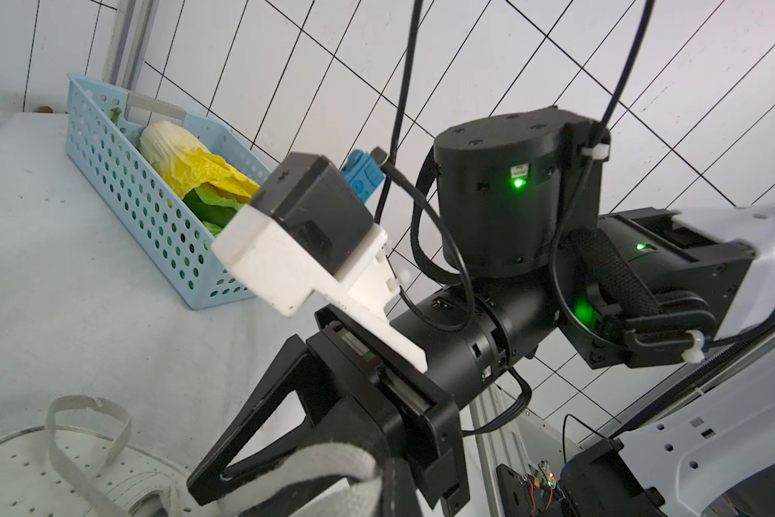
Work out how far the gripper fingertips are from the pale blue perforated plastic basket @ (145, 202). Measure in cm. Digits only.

34.8

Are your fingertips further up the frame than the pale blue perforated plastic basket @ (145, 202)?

no

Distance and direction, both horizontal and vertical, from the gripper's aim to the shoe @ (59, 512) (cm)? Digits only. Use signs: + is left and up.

[14.9, -8.0]

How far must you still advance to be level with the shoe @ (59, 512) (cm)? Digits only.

4.3

